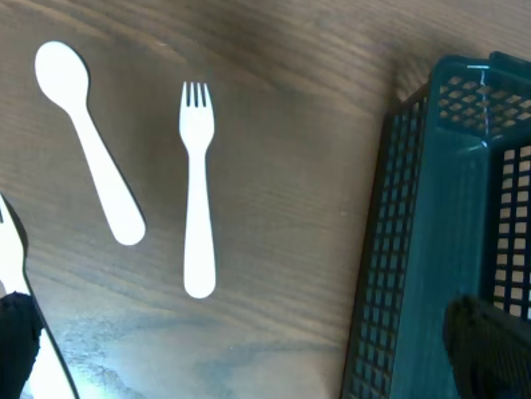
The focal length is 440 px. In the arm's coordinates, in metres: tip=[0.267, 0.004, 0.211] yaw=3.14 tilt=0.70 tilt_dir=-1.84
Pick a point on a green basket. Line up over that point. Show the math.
Green basket: at (482, 216)
Spot straight below the gripper: (168, 276)
Error right in the image ≈ 0.256 m
Error up in the image ≈ 0.048 m
Image right, in the arm's axes = (cos(yaw), sin(yaw)) = (cos(3.14), sin(3.14)) = (-1.000, 0.002)
Image up, in the arm's axes = (-sin(yaw), cos(yaw)) = (-0.002, -1.000)
Move = error right · image right + error up · image up = 0.256 · (-1.000, 0.002) + 0.048 · (-0.002, -1.000) = (-0.256, -0.047) m
Goal = tip + move = (0.267, 0.004) + (-0.256, -0.047) = (0.011, -0.043) m
Distance to move = √((-0.256)² + (-0.047)²) = 0.260 m
Lined up before the move (within 0.02 m)? 0.260 ≥ 0.02, so no
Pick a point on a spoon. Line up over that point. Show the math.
Spoon: at (60, 67)
Spot straight below the gripper: (168, 276)
Error right in the image ≈ -0.085 m
Error up in the image ≈ 0.149 m
Image right, in the arm's axes = (cos(yaw), sin(yaw)) = (cos(3.14), sin(3.14)) = (-1.000, 0.002)
Image up, in the arm's axes = (-sin(yaw), cos(yaw)) = (-0.002, -1.000)
Move = error right · image right + error up · image up = -0.085 · (-1.000, 0.002) + 0.149 · (-0.002, -1.000) = (0.085, -0.149) m
Goal = tip + move = (0.267, 0.004) + (0.085, -0.149) = (0.352, -0.145) m
Distance to move = √(0.085² + (-0.149)²) = 0.172 m
Lined up before the move (within 0.02 m)? 0.172 ≥ 0.02, so no
